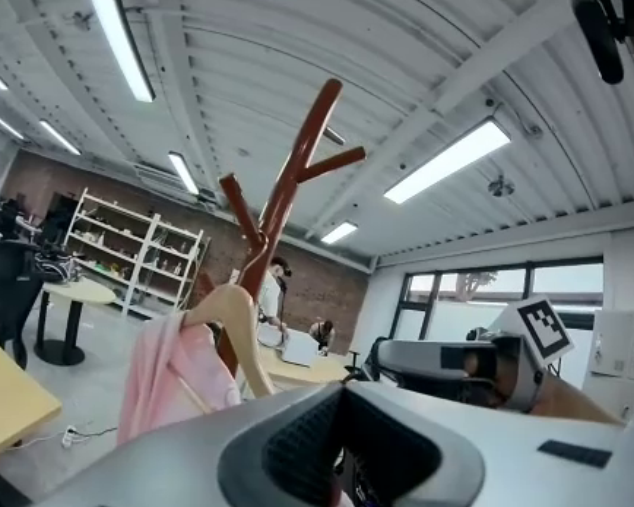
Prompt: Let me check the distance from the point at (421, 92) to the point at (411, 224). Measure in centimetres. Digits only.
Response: 224.8

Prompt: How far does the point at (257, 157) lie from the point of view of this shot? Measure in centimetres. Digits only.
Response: 284.7

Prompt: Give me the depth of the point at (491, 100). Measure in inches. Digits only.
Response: 42.0

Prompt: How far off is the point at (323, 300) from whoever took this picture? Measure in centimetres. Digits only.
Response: 454.2

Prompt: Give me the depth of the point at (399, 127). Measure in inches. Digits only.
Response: 64.2

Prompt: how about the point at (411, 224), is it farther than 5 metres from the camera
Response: No

